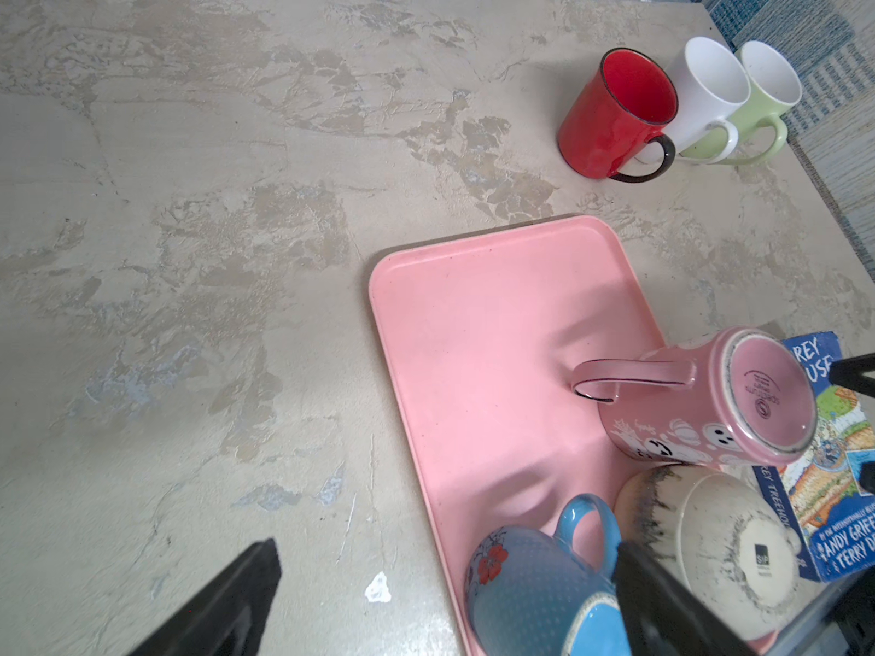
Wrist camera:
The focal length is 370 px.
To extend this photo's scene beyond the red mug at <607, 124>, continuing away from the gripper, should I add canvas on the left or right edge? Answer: right
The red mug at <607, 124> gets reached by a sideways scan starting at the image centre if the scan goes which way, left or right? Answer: right
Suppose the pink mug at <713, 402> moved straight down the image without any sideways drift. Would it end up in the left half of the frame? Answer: no
